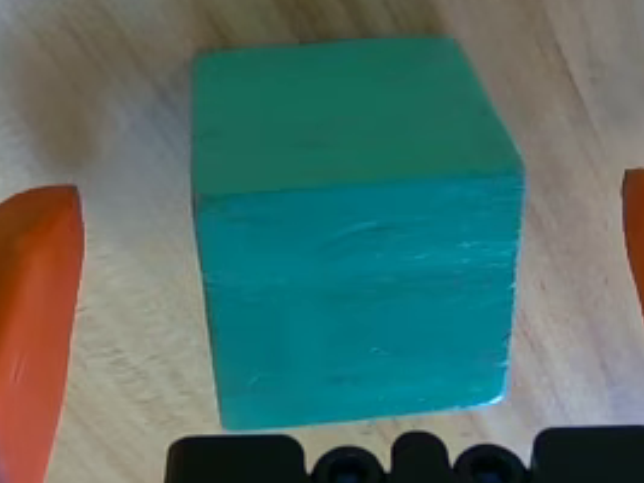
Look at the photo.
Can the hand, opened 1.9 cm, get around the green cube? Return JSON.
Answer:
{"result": false}
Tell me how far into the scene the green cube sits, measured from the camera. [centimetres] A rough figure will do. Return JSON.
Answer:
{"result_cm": 11}
